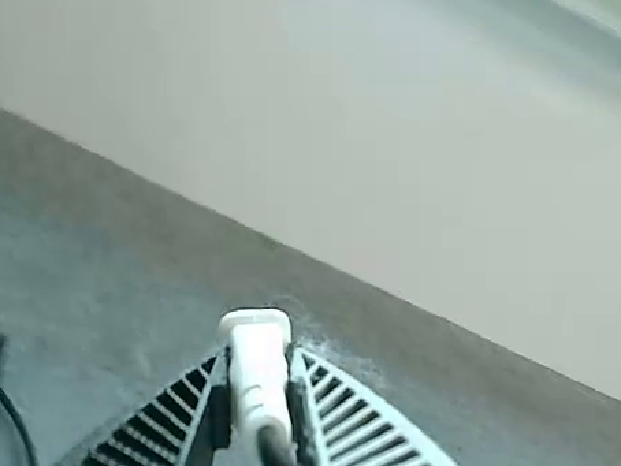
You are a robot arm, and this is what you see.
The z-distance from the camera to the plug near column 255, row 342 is 12.3 cm.
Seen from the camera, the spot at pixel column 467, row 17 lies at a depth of 42.9 cm.
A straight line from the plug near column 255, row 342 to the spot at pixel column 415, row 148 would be 37.0 cm long.
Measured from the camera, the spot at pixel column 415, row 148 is 47.2 cm away.
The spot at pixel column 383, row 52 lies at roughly 44.6 cm from the camera.
